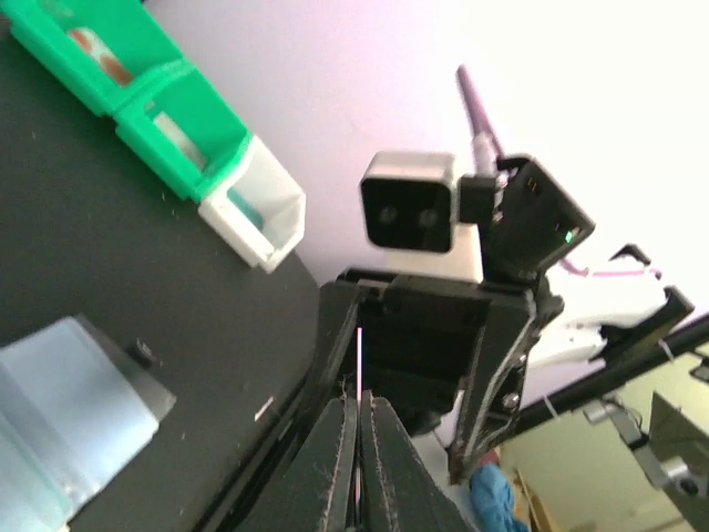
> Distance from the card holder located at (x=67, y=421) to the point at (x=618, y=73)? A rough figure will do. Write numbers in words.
seventy-nine centimetres
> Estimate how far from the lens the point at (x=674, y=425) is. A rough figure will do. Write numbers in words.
seventy-six centimetres
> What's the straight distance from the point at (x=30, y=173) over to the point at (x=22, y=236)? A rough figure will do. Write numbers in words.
seven centimetres
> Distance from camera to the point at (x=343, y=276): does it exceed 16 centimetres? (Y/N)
Y
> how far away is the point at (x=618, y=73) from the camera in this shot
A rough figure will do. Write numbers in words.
sixty-five centimetres
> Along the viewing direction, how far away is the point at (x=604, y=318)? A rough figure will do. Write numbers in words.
forty-one centimetres
